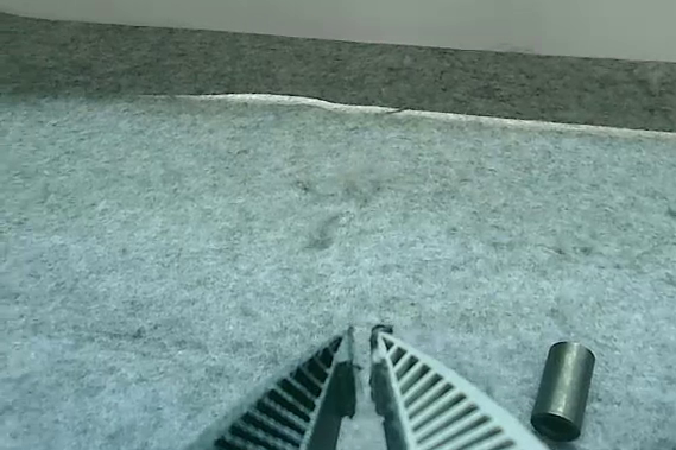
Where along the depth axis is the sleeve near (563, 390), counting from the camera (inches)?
7.8 in.
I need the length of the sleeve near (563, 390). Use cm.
3.9 cm.
